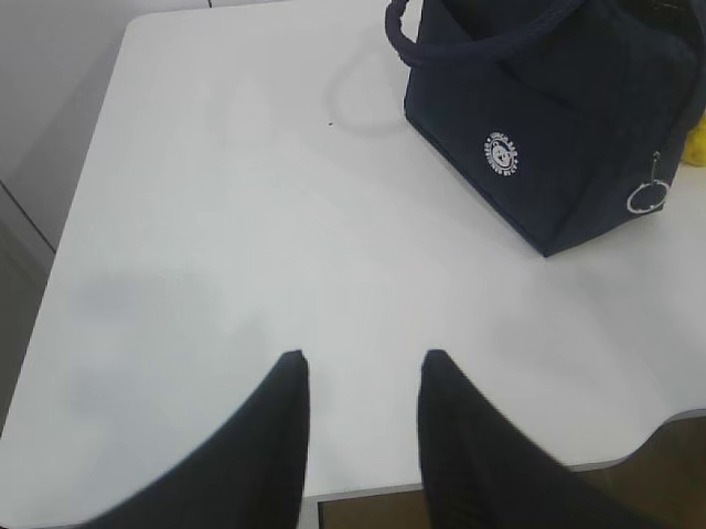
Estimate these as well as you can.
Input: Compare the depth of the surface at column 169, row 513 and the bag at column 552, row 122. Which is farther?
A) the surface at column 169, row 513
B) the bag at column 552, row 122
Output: B
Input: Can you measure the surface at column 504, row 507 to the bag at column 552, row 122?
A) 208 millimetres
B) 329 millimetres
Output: B
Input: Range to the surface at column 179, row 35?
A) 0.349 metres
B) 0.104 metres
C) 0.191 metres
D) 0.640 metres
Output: D
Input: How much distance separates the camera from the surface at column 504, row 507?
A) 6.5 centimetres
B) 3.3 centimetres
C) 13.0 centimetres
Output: A
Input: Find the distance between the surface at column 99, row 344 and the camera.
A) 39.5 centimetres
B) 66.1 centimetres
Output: A
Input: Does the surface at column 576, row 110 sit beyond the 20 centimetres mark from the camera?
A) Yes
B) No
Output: A
